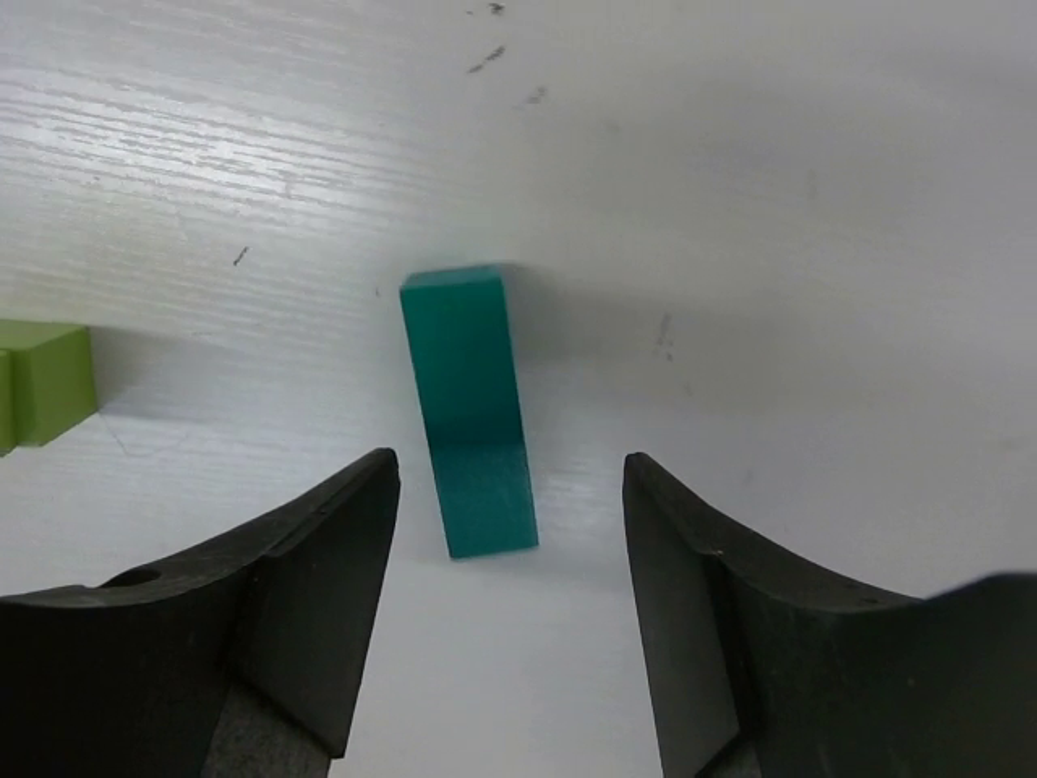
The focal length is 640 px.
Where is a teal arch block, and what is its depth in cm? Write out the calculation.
Location: (470, 422)
Opposite edges: (423, 419), (519, 404)
Apparent span = sqrt((519 - 423)^2 + (419 - 404)^2) = 97 px
True span ≈ 2.4 cm
Distance from the camera = focal length * true span / apparent span = 640 * 2.4 / 97 = 15.8 cm
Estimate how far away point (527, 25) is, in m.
0.153
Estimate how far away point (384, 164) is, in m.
0.161
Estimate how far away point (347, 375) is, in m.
0.177
